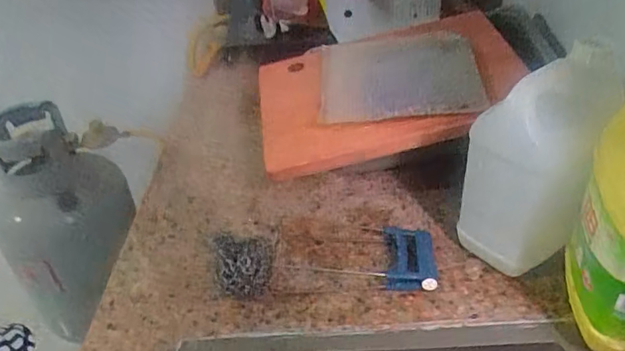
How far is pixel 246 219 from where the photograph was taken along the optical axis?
2.150 feet

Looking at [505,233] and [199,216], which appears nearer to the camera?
[505,233]

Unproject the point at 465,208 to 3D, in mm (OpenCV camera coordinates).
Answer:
(166, 36, 564)

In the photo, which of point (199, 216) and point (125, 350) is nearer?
point (125, 350)

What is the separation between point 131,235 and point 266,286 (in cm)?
21.0

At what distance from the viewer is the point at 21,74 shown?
1.390 m

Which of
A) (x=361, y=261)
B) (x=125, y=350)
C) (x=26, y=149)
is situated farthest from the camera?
(x=26, y=149)

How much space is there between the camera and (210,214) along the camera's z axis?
0.686 m

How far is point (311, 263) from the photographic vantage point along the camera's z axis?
60.0cm

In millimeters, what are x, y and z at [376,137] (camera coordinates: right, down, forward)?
(75, -44, 607)

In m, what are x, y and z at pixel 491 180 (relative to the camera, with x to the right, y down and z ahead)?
(0.179, 0.005, 0.519)

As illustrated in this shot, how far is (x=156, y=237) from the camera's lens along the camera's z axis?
0.655 metres

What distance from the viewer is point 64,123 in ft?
4.039

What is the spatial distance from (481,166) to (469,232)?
0.308 feet

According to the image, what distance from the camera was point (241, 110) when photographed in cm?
87.8

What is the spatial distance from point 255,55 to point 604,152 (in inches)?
26.48

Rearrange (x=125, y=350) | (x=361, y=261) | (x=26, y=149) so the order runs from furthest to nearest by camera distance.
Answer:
(x=26, y=149) > (x=361, y=261) > (x=125, y=350)

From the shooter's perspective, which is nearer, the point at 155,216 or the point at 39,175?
the point at 155,216

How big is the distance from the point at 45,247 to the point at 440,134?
38.12 inches

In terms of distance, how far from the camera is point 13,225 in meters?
1.191

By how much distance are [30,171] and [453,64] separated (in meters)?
0.960

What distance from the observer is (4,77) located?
1380mm

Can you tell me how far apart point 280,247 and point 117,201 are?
2.415ft
